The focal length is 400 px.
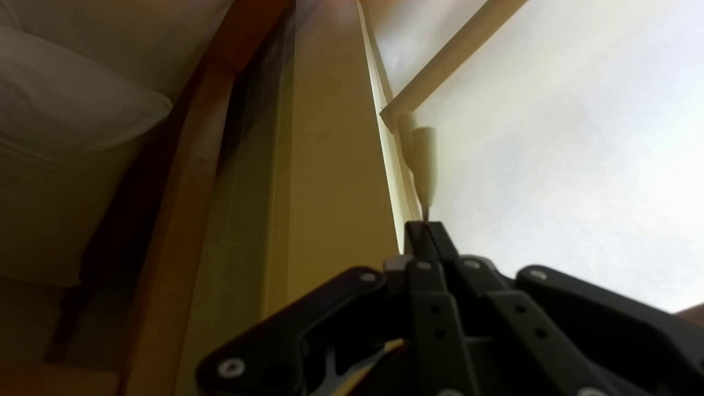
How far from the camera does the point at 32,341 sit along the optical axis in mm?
1082

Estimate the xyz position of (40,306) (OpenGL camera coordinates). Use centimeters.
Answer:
(-86.8, -29.5, -111.7)

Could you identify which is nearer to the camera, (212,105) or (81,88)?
(212,105)

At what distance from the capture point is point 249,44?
0.638m

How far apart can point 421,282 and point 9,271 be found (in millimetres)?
1220

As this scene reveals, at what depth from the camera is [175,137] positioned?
737 mm

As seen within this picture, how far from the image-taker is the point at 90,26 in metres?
0.697

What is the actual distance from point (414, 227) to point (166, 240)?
1.126 feet

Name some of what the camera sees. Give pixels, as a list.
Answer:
- cord (425,214)

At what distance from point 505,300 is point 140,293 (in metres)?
0.402

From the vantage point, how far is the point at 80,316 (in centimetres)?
116.2

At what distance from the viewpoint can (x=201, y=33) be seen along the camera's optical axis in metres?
0.715

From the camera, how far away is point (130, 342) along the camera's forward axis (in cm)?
36.8

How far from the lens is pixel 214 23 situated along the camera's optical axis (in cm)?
70.2

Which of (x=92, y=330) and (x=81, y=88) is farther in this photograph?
(x=92, y=330)

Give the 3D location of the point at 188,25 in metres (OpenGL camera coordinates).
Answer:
(-0.288, 0.305, -0.703)

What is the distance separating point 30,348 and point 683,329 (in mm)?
1402

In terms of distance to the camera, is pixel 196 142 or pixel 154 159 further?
pixel 154 159
